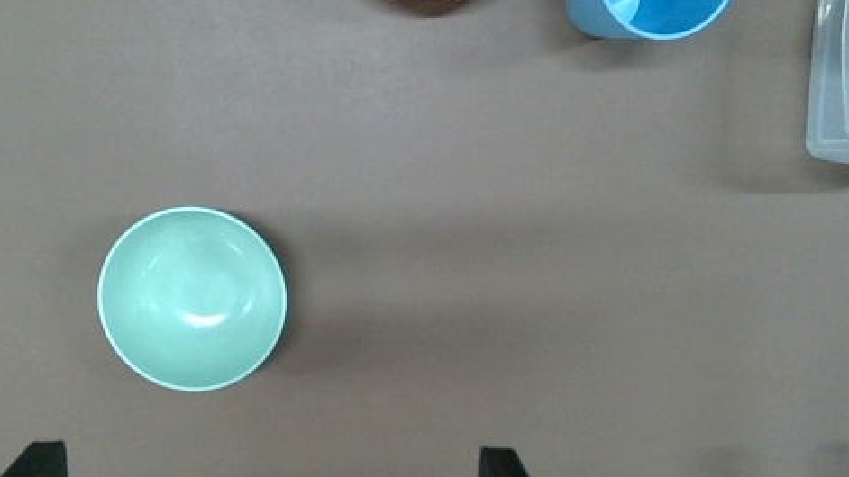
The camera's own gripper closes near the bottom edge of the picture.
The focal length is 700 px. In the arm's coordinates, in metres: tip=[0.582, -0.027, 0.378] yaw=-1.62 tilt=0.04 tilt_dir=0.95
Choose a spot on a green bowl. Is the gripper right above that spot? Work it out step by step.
Green bowl: pixel (190, 287)
Going straight down, the gripper lands at: (323, 237)
Error right in the image ≈ -0.106 m
Error up in the image ≈ -0.037 m
Image right, in the arm's axes = (cos(yaw), sin(yaw)) = (cos(-1.62), sin(-1.62)) = (-0.049, -0.999)
Image up, in the arm's axes = (-sin(yaw), cos(yaw)) = (0.999, -0.049)
Move = error right · image right + error up · image up = -0.106 · (-0.049, -0.999) + (-0.037) · (0.999, -0.049) = (-0.032, 0.108) m
Target = tip + move = (0.582, -0.027) + (-0.032, 0.108) = (0.550, 0.081) m
Length of the move = √((-0.032)² + 0.108²) = 0.113 m
Lined up (within 0.02 m)? 0.113 ≥ 0.02, so no
